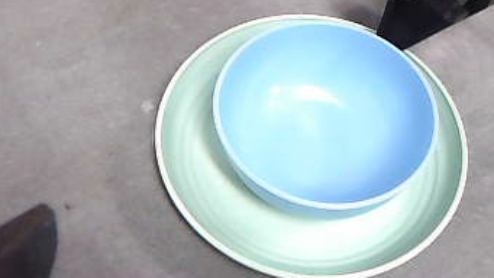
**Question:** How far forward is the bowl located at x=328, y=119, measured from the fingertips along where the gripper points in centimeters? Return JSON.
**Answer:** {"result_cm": 30.2}

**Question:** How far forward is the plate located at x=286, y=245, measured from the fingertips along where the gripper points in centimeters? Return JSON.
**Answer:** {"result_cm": 22.7}

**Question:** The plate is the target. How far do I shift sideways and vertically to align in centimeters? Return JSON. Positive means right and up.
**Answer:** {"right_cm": -1.1, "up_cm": -17.1}

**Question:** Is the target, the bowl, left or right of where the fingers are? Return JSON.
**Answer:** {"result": "right"}

